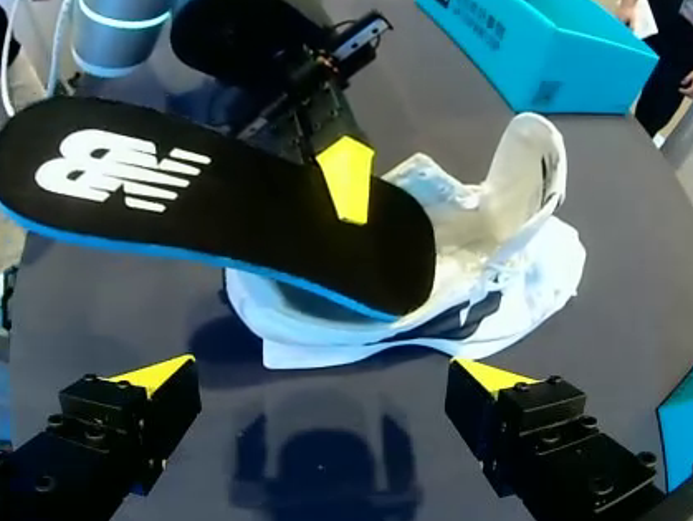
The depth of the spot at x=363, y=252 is 163 mm.
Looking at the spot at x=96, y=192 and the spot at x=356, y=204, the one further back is the spot at x=356, y=204.
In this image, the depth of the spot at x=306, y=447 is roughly 228 mm.
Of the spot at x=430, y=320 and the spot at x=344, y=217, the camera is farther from the spot at x=430, y=320.
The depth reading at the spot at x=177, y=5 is 131 mm.
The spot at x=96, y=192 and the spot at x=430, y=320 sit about 189 mm from each other.
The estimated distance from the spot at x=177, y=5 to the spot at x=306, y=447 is 294 mm.
